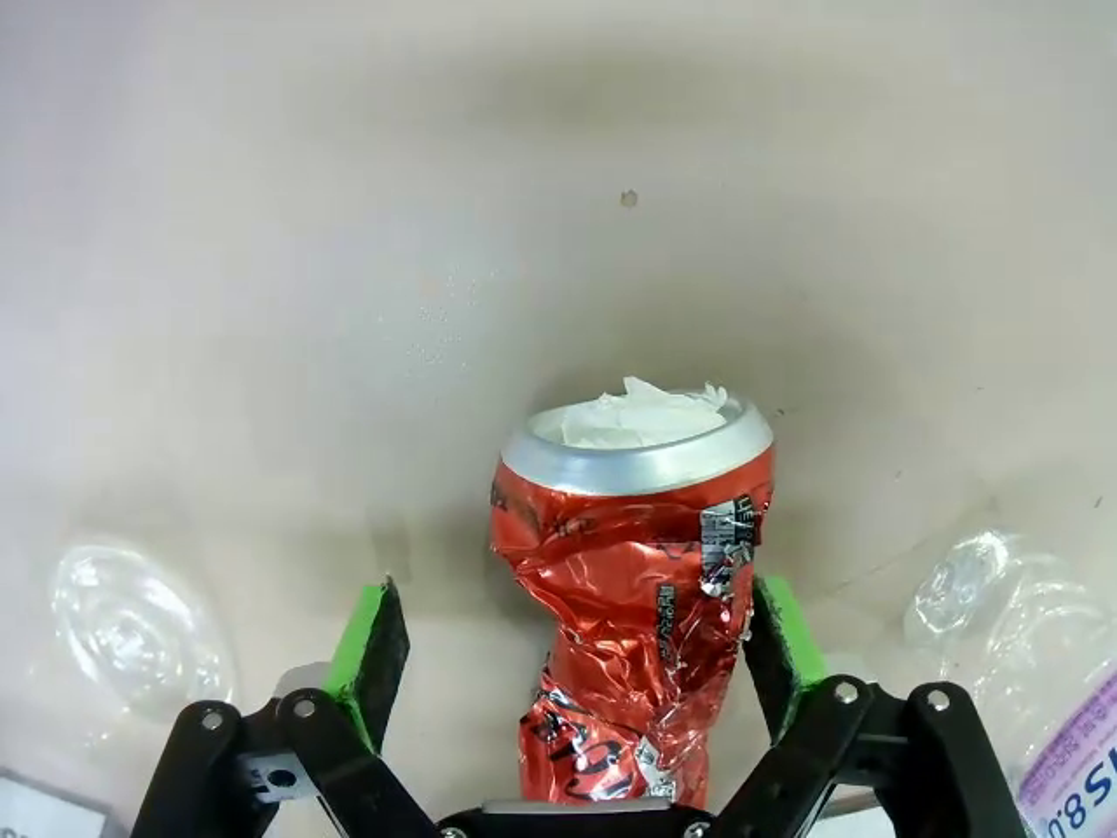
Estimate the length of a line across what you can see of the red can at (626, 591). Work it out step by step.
True size: about 4.3 cm
Edges: (523, 589), (750, 594)
Size in pixels = sqrt((750 - 523)^2 + (594 - 589)^2) = 227 px
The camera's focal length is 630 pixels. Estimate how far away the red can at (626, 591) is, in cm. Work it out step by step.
Distance from the camera = focal length * true size / size in pixels = 630 * 4.3 / 227 = 11.9 cm
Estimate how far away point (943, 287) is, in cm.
13.9
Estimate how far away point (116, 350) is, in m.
0.137
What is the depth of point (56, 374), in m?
0.138
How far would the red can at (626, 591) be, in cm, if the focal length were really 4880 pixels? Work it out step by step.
Distance from the camera = focal length * true size / size in pixels = 4880 * 4.3 / 227 = 92.4 cm
